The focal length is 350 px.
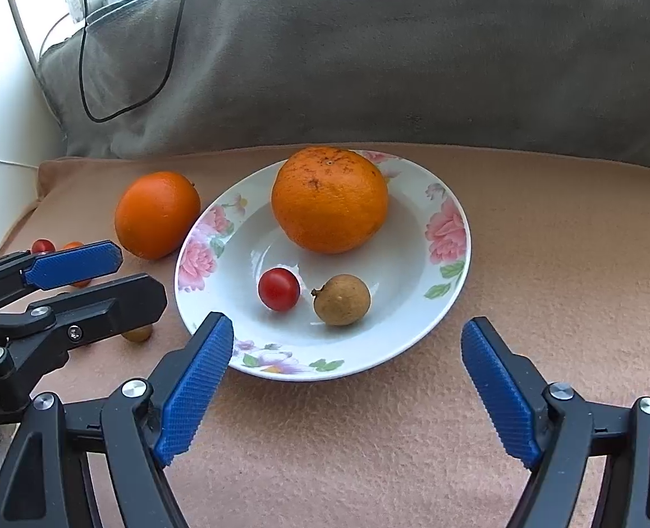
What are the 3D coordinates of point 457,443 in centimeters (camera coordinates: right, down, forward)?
(6.0, 8.5, 13.7)

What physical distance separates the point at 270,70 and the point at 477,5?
0.527 feet

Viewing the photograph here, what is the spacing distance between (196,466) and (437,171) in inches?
10.08

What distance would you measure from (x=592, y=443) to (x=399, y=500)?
0.099 metres

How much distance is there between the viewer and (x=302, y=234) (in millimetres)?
198

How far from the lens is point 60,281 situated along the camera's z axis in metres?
0.145

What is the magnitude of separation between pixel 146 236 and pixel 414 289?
19.2cm

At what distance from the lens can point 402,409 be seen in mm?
155

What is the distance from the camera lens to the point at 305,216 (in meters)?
0.190

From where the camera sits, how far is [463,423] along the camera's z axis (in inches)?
5.61

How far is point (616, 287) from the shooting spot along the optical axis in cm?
15.7

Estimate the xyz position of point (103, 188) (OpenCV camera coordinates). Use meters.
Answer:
(-0.287, -0.088, 0.371)

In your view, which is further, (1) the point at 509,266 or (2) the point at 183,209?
(2) the point at 183,209

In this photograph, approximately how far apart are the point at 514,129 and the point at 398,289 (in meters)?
0.165

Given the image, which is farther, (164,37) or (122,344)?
(164,37)

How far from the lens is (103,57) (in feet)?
0.847

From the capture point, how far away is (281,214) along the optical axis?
7.87 inches

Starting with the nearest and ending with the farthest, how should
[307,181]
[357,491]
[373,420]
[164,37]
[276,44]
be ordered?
[357,491]
[373,420]
[307,181]
[276,44]
[164,37]

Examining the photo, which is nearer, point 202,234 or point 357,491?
point 357,491

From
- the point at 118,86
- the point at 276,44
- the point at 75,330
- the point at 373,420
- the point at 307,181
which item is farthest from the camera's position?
the point at 118,86

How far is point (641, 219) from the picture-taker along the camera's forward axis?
0.578 feet

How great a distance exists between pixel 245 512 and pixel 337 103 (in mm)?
280

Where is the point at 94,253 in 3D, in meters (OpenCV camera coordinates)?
(-0.125, -0.002, 0.158)
